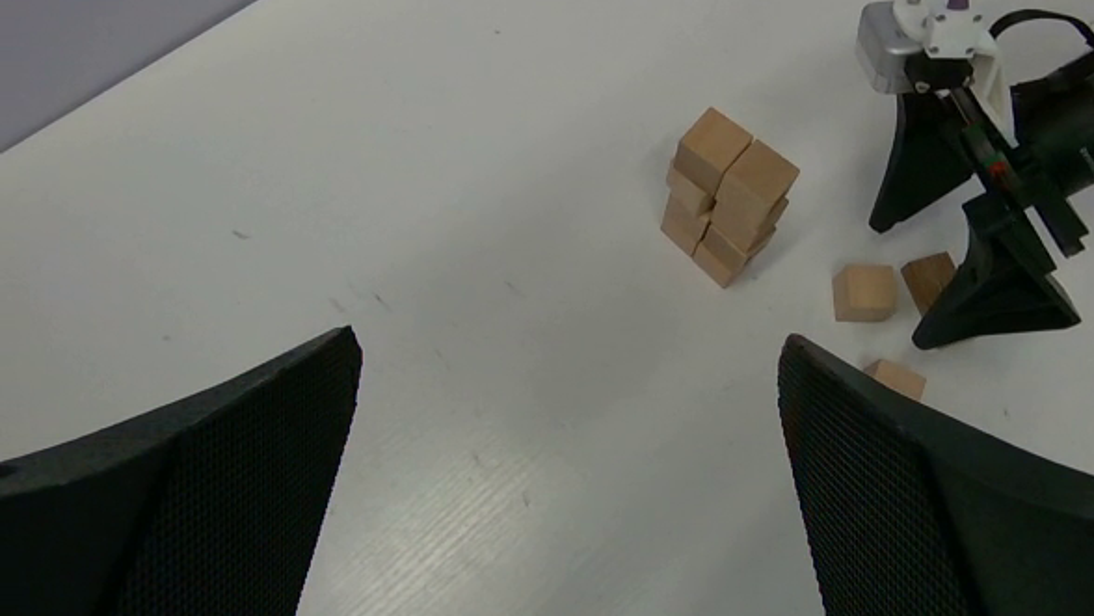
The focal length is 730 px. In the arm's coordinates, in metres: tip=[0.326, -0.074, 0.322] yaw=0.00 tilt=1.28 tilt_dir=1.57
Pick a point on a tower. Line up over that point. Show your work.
Tower: pixel (730, 200)
Going straight down, the gripper lands at: (582, 490)
Offset right in the image ≈ 0.080 m
Offset up in the image ≈ 0.145 m
Image right, in the arm's axes = (cos(yaw), sin(yaw)) = (cos(0.00), sin(0.00)) = (1.000, 0.000)
Image up, in the arm's axes = (-sin(yaw), cos(yaw)) = (0.000, 1.000)
Move = offset right × image right + offset up × image up = 0.080 × (1.000, 0.000) + 0.145 × (0.000, 1.000) = (0.080, 0.145) m
Target = tip + move = (0.326, -0.074) + (0.080, 0.145) = (0.406, 0.071) m
Distance to move = √(0.080² + 0.145²) = 0.166 m
Lined up to begin with (within 0.02 m)? 0.166 ≥ 0.02, so no
